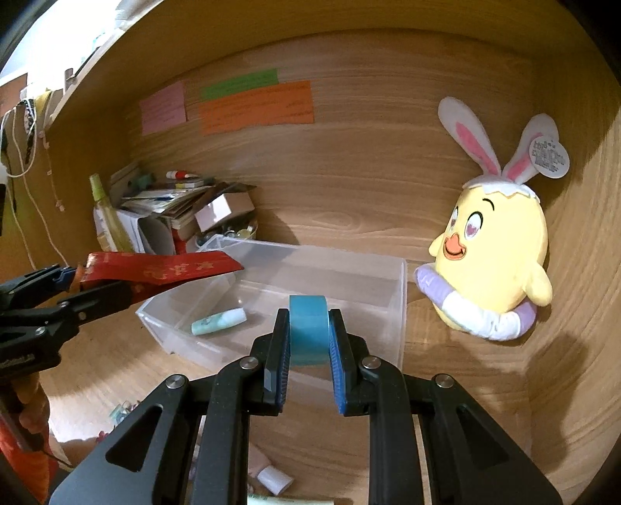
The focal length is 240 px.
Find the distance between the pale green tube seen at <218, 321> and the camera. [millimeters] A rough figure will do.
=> 273 mm.
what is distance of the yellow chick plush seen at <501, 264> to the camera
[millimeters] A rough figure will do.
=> 166 mm.
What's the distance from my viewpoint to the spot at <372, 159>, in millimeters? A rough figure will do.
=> 303 mm.
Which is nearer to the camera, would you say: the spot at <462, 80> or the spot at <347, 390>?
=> The spot at <347, 390>.
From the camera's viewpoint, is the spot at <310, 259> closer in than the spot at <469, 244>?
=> No.
